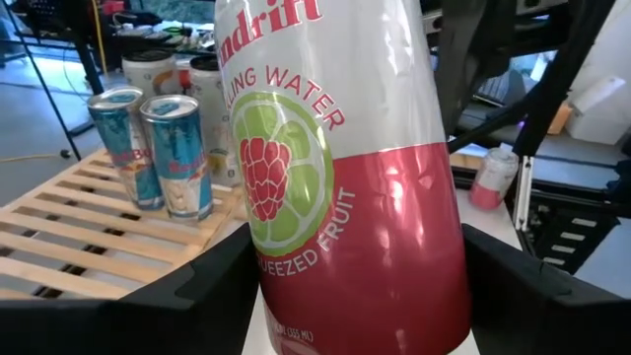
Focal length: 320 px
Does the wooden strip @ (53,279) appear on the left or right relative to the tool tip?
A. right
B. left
B.
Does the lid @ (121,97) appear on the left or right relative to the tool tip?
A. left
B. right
A.
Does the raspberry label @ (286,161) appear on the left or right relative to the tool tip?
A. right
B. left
B.
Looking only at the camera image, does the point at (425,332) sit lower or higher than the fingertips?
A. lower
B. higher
A.
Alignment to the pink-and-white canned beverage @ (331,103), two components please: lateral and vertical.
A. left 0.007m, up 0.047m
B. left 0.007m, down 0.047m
A.
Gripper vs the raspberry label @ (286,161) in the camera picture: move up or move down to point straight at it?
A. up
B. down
A.
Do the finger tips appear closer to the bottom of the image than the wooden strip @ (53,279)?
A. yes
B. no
B.
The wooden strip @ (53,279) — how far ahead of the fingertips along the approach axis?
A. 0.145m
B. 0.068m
A.
